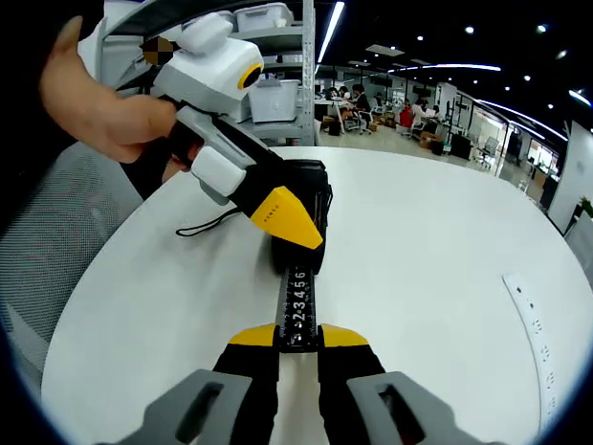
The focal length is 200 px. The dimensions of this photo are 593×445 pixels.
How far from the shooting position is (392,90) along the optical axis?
463.5 centimetres

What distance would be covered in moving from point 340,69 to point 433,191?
6359mm

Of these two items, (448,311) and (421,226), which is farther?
(421,226)

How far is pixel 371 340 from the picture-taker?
12.4 cm

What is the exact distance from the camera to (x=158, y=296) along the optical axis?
15.2cm

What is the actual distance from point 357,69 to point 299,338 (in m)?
6.72

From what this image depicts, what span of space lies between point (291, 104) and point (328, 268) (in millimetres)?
1085

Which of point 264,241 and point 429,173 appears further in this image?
point 429,173

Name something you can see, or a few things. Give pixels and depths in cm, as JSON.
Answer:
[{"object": "case", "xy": [312, 185], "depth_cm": 15.1}]

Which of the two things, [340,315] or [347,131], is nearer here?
[340,315]

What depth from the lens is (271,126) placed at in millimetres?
991

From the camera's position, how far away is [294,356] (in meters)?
0.12

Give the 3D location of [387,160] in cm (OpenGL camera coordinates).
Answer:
(22.4, 15.6, -44.8)

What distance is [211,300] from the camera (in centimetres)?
15.4

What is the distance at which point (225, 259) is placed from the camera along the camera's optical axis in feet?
0.64

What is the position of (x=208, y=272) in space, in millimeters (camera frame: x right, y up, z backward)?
(-85, -48, -180)

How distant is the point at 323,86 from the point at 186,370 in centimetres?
634.2

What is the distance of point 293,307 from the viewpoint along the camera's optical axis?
0.409ft
